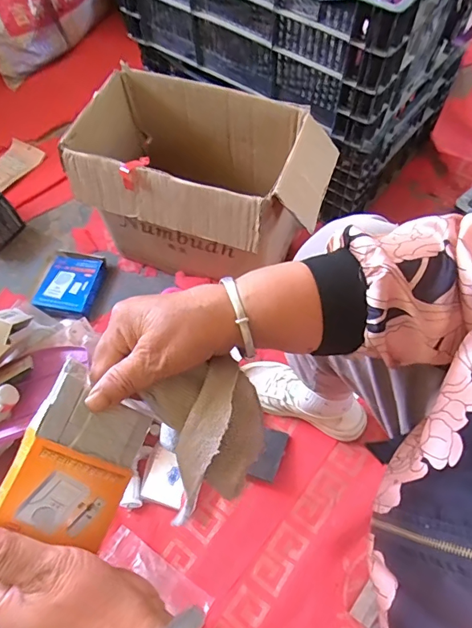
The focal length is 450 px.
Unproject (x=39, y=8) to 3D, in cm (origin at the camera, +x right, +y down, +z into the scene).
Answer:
(-58.9, -91.4, 136.1)

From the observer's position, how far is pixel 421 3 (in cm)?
67.7

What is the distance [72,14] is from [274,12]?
3.368 feet

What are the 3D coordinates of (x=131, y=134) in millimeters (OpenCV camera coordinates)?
(-210, -361, 909)

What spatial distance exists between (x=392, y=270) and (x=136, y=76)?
71.1cm

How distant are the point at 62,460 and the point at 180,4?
0.90 meters

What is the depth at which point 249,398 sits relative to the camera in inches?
12.90

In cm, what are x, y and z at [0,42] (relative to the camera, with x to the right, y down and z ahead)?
(-71.2, -82.0, 137.1)

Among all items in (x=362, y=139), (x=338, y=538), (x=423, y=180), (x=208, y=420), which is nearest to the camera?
(x=208, y=420)

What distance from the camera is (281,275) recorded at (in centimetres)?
30.8

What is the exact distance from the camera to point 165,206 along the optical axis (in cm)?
72.6

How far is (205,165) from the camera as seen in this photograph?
92.2 cm

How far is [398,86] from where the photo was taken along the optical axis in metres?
0.81

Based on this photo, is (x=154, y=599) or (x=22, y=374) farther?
(x=22, y=374)

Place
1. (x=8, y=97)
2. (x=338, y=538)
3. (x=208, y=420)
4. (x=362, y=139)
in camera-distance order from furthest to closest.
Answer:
(x=8, y=97)
(x=362, y=139)
(x=338, y=538)
(x=208, y=420)

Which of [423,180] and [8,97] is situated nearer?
[423,180]

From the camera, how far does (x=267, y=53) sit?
0.82 m

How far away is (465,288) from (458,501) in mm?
141

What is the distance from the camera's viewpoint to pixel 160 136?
2.968 ft

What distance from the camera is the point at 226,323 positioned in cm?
29.4

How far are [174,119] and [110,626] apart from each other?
0.83 metres

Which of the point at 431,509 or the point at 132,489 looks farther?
the point at 132,489

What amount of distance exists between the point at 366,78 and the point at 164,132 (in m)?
0.39
